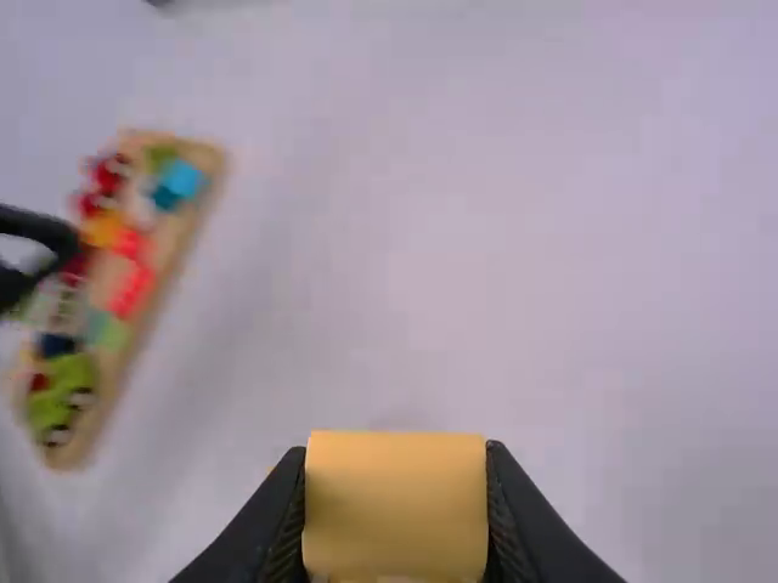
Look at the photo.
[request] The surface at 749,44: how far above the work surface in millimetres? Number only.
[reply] 0
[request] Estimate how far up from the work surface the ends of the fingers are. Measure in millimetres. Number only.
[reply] 183
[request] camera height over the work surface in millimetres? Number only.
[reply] 269
